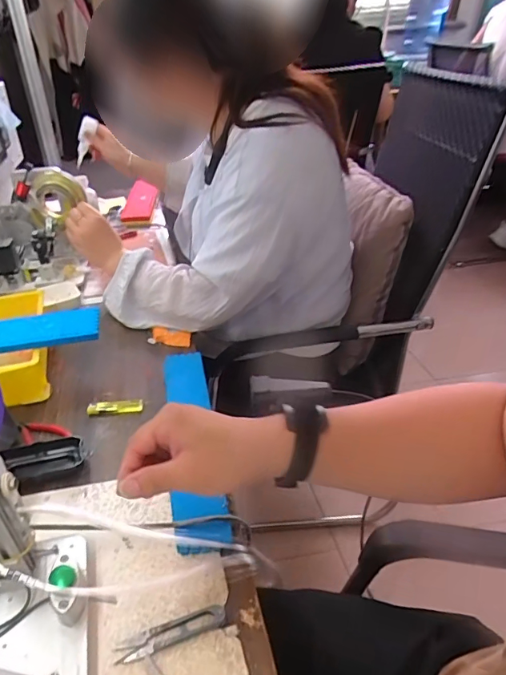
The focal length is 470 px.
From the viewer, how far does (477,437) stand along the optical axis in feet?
1.308

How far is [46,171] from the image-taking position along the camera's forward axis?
892 millimetres

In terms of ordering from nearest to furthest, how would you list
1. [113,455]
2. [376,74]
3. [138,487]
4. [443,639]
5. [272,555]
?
[138,487]
[443,639]
[113,455]
[272,555]
[376,74]

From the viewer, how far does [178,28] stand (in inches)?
29.57

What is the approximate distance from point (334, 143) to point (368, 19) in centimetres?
150.2

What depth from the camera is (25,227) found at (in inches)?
37.43

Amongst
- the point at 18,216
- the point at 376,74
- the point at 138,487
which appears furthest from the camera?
the point at 376,74

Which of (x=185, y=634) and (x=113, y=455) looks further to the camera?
(x=113, y=455)

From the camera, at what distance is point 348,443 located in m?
0.404

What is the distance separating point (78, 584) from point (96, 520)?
0.077 m

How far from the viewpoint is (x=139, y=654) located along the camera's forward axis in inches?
14.25

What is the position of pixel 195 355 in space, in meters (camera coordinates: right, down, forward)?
(-0.093, 0.032, 0.719)

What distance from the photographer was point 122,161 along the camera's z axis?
44.76 inches

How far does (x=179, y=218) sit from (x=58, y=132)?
1.363m

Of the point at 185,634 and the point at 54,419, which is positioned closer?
the point at 185,634

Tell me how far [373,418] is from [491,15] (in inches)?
86.97

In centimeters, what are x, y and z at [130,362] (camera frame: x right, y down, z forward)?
(-20.0, 4.4, 73.1)

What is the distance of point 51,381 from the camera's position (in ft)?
2.269

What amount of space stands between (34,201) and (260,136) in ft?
1.478

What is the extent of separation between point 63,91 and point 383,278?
1.695 meters

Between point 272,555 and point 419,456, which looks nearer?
point 419,456

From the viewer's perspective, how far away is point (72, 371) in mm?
713

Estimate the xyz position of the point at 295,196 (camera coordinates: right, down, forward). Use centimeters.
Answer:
(5.9, -21.4, 78.4)
